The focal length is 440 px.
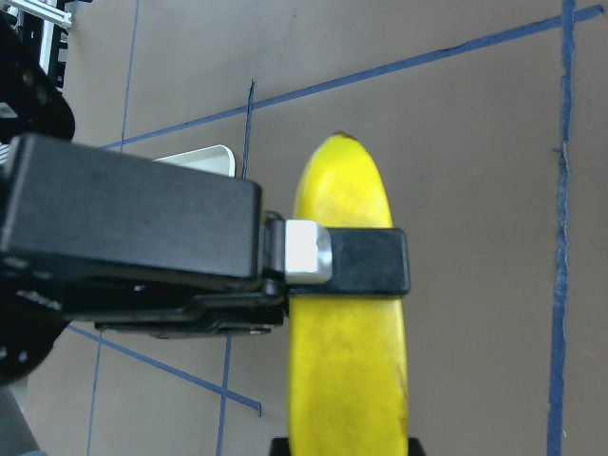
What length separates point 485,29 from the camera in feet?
1.326

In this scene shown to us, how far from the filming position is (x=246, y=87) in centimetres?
63.7

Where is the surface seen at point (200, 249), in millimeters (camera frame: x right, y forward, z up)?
(-23, 98, -5)

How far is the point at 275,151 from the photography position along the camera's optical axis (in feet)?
1.901

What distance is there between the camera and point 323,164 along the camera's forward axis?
0.471 feet

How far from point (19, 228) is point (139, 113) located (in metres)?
0.851

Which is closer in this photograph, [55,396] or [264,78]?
[264,78]

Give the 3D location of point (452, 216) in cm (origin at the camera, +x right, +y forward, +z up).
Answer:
(13.6, 40.6, 1.0)

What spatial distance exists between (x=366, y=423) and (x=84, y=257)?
0.085m

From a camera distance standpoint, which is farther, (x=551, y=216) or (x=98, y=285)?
(x=551, y=216)

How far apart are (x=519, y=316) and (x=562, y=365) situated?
46mm

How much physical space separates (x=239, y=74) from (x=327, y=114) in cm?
19.9

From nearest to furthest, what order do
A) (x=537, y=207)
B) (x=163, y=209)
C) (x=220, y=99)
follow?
(x=163, y=209) → (x=537, y=207) → (x=220, y=99)

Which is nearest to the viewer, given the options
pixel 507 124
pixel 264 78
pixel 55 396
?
pixel 507 124

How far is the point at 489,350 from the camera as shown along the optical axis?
0.371 meters

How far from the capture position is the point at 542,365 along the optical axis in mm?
343

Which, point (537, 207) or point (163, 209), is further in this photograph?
point (537, 207)

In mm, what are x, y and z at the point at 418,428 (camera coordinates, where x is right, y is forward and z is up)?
(105, 405, -187)

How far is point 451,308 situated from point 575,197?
13.6 cm

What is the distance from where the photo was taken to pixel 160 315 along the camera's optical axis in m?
0.125

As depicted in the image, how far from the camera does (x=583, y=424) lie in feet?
1.051

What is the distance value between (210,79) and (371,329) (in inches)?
25.85

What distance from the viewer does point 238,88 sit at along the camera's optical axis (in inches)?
25.57
